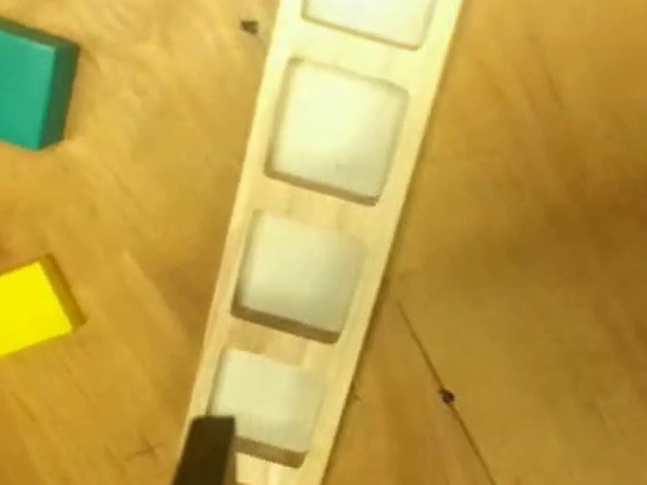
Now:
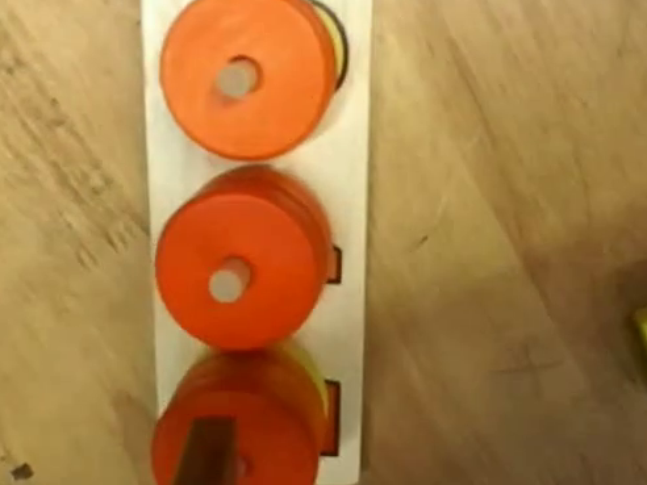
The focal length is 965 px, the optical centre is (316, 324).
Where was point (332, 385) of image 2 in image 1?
out of view
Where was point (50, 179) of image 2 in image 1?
out of view
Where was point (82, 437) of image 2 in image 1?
out of view
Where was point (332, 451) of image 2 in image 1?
out of view
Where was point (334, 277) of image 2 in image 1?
out of view
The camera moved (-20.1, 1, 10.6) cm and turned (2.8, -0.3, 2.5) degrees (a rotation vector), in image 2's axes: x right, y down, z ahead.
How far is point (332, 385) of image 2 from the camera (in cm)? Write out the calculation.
In image 1: out of view, so can't triangulate
Depth ≈ 24.3 cm
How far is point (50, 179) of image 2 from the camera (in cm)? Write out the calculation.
In image 1: out of view, so can't triangulate
Depth ≈ 24.5 cm
